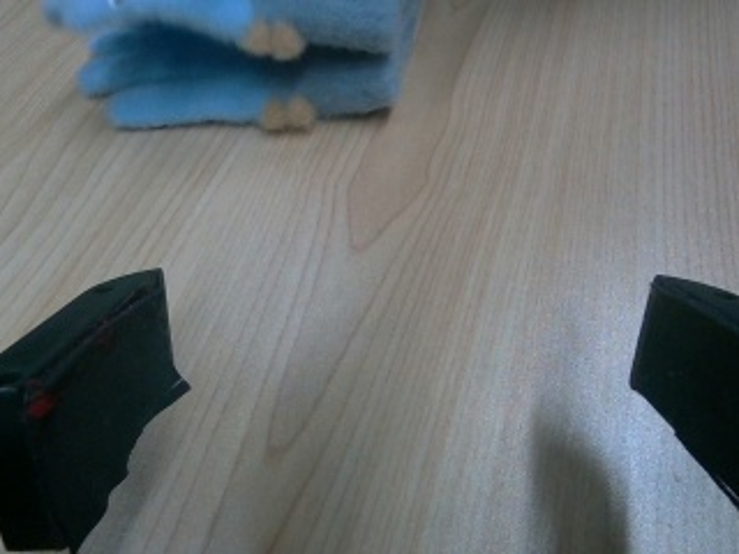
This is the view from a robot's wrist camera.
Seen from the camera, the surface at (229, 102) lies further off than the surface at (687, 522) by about 71 millimetres.
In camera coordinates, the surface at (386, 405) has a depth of 116 millimetres.
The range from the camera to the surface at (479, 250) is 139 millimetres.
